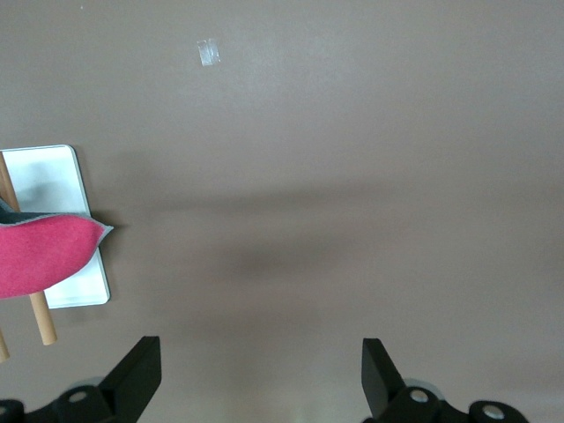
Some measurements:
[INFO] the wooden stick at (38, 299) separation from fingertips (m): 0.38
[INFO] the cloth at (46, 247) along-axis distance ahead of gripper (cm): 24
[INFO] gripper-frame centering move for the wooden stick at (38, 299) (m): left 0.29 / down 0.06
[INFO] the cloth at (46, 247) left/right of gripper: left
